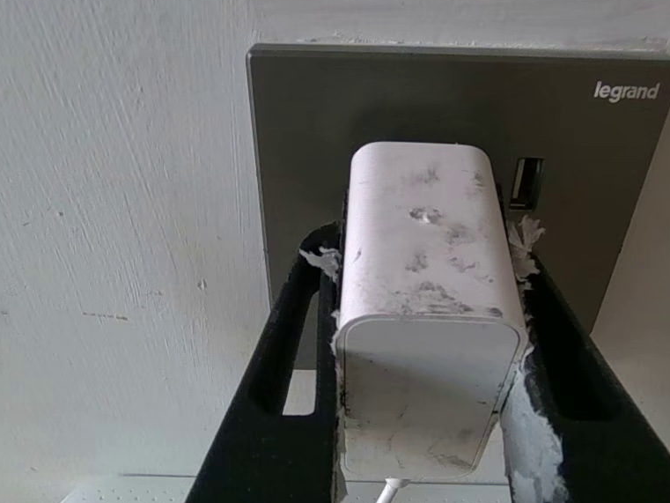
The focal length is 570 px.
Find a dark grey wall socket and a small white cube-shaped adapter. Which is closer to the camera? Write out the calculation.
Dark grey wall socket: at (560, 113), depth ~ 11.7 cm
Small white cube-shaped adapter: at (430, 339), depth ~ 8.7 cm
Compare the depths: 8.7 < 11.7
Answer: small white cube-shaped adapter
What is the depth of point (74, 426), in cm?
18.3
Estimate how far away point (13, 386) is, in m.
0.17
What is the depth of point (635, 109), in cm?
11.6
